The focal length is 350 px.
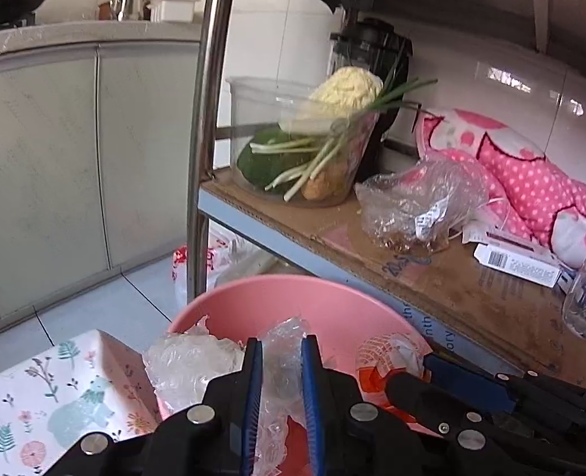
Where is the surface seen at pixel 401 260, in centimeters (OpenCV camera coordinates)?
(12.6, 2.5, 39.3)

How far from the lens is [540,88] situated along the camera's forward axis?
0.48 meters

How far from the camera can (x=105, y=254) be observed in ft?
3.10

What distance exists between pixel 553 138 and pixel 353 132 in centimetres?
41.0

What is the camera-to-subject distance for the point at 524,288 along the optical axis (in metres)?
0.38

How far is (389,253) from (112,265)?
892mm

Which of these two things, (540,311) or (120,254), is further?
(120,254)

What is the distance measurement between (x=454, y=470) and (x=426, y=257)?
0.37 meters

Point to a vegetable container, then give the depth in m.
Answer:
(308,148), 0.443 m

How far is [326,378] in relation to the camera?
94 millimetres

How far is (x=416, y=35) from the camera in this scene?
0.60m

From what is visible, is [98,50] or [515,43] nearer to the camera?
[515,43]

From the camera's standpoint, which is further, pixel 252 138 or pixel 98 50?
pixel 98 50

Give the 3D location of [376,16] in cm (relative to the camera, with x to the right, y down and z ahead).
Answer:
(18.1, -48.1, 62.8)

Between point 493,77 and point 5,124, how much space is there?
3.342 ft

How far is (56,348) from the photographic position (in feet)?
0.76

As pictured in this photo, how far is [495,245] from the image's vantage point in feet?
1.33

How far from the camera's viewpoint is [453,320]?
0.33 meters

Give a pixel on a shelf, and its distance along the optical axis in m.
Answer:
(444, 267), 0.392 m
